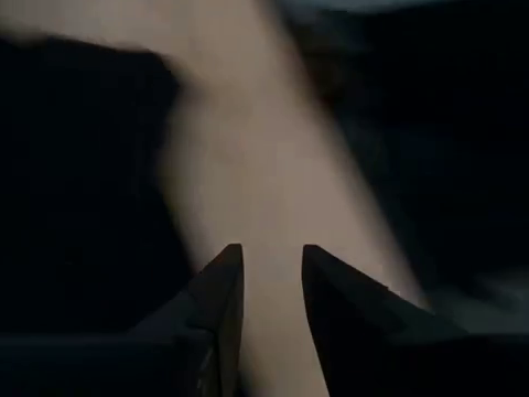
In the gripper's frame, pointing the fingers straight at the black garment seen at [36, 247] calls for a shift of 14.2 cm to the left and 4.9 cm down.
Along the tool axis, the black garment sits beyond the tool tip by 10.5 cm.
